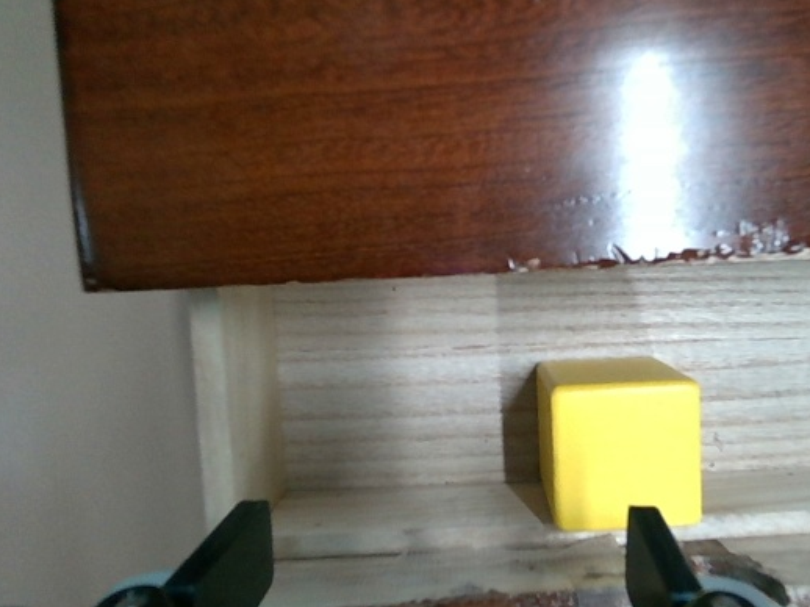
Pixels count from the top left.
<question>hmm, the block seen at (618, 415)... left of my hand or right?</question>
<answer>right</answer>
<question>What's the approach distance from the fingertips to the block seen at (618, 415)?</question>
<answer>approximately 0.034 m</answer>
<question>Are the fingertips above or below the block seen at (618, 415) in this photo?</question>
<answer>below</answer>
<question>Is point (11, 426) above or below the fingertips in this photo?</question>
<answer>above</answer>
